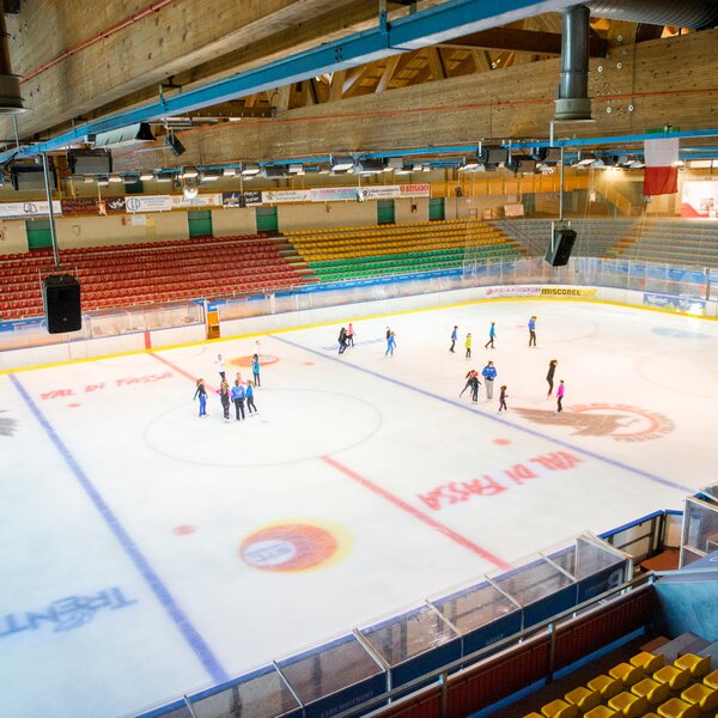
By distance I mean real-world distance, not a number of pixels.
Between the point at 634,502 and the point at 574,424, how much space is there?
397 cm

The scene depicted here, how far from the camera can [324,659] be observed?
6109 mm

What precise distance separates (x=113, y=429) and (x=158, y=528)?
5.29m

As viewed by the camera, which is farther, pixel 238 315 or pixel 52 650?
pixel 238 315

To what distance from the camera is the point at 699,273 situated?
26.2 meters

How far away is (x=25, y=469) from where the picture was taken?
13.7m

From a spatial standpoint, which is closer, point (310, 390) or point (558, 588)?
point (558, 588)

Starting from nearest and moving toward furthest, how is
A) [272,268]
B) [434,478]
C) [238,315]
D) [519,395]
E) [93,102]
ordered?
[93,102] → [434,478] → [519,395] → [238,315] → [272,268]

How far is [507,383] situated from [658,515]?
942 centimetres

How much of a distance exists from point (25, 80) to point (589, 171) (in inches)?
1570

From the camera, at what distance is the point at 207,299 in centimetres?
2591

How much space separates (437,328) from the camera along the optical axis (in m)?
26.1

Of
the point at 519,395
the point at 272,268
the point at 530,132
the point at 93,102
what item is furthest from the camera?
the point at 272,268

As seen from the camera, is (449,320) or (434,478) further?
(449,320)

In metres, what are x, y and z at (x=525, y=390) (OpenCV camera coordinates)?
(4.30, 0.82, 18.11)

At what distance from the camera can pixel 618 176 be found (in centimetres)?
4159

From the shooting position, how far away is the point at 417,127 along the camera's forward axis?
11578 mm

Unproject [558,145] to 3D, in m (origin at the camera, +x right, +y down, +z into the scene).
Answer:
(4.85, -5.20, 17.12)

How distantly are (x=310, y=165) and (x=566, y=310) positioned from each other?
1194 cm

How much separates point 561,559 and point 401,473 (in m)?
5.58

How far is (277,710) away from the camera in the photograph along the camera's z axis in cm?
568

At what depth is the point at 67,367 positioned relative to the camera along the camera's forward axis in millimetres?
21594

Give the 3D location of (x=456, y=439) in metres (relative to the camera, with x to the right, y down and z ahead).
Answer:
(2.03, 1.68, 14.66)
